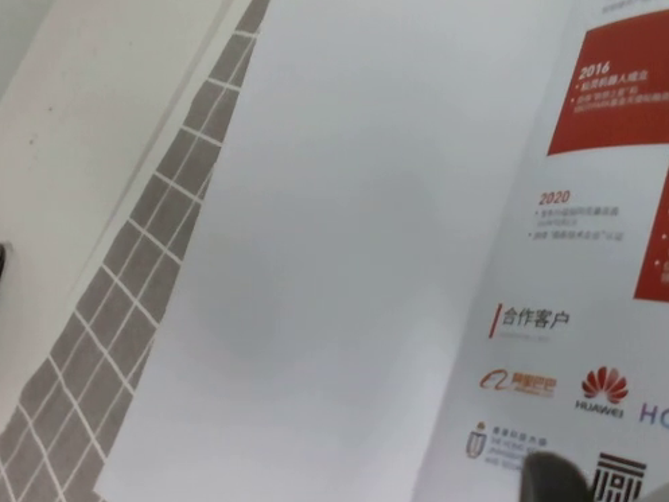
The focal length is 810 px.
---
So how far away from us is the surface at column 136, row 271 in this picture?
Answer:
Around 53.5 cm.
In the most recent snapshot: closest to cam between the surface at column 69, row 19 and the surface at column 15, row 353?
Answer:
The surface at column 15, row 353.
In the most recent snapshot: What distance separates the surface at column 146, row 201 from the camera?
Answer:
Around 57.7 cm.
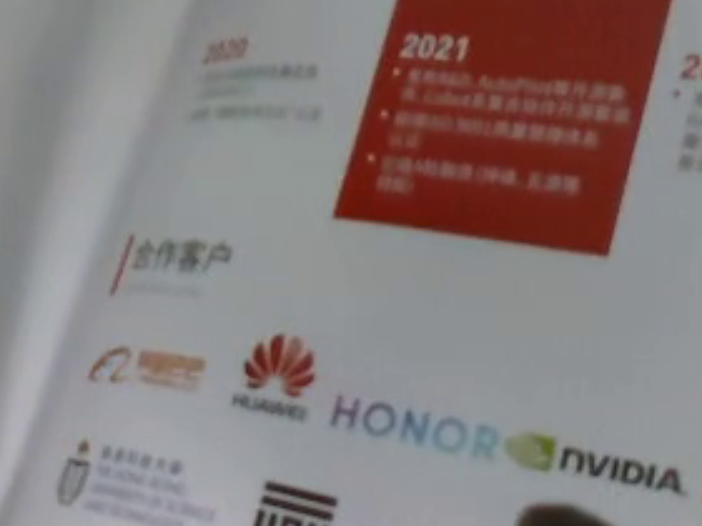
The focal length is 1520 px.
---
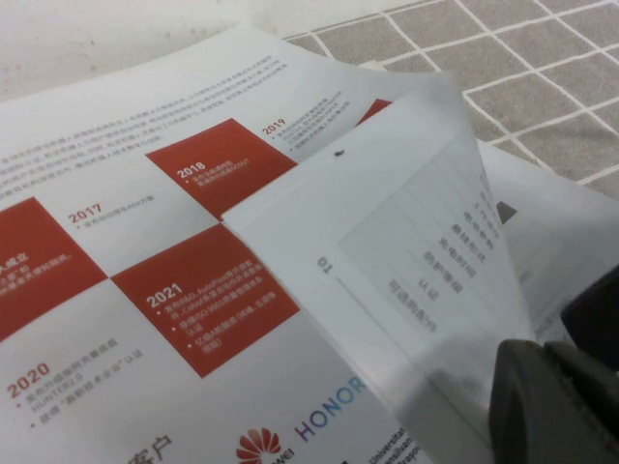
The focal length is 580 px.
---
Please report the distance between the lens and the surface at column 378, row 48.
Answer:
Around 31.7 cm.
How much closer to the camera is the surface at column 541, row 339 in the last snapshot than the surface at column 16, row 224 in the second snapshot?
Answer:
10.6 cm.
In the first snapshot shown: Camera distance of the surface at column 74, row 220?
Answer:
Around 68.2 cm.
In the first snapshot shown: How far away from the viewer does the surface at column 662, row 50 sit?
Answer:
Around 24.9 cm.
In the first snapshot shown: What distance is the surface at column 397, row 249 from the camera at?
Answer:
Around 32.5 cm.
